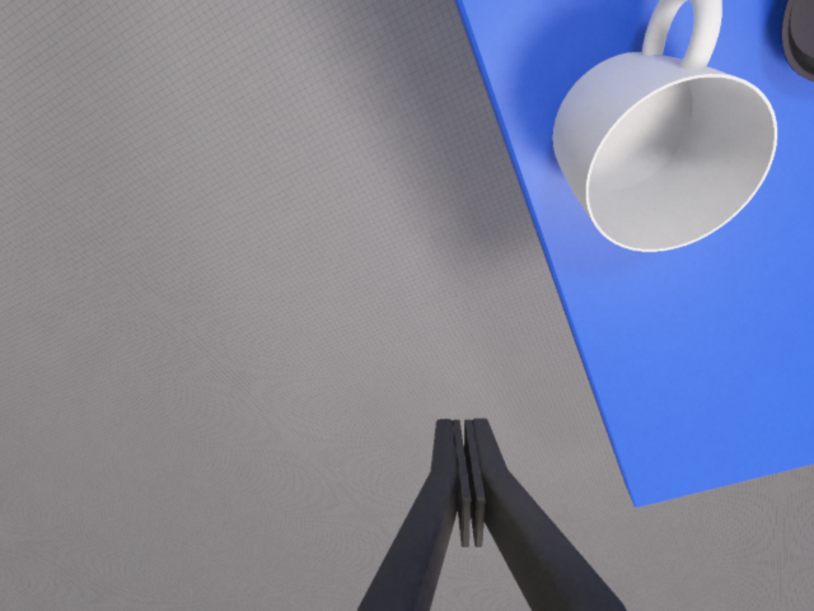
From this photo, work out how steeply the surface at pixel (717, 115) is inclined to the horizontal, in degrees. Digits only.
87
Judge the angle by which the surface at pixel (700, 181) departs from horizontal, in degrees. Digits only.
88
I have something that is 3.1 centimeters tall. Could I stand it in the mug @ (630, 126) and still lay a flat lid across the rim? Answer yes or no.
Yes.
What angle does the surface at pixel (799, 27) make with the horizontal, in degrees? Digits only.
0
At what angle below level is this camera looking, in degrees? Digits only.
53
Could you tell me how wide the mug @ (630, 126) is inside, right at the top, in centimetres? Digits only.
8.4
